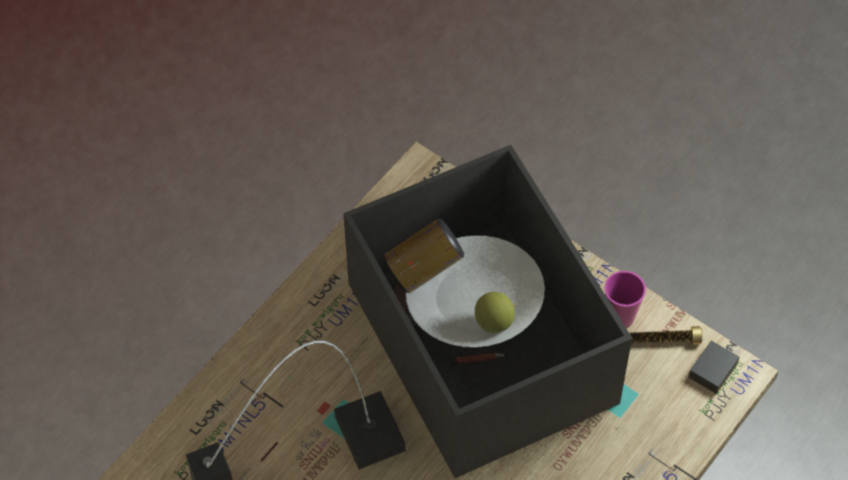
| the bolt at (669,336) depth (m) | 3.13 |
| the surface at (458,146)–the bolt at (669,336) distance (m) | 1.09 |
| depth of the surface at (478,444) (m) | 2.95 |
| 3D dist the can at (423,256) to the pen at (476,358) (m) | 0.24 |
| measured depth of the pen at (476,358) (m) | 3.12 |
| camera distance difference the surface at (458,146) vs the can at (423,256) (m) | 1.14 |
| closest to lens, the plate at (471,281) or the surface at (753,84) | plate at (471,281) |
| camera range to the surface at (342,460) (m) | 3.03 |
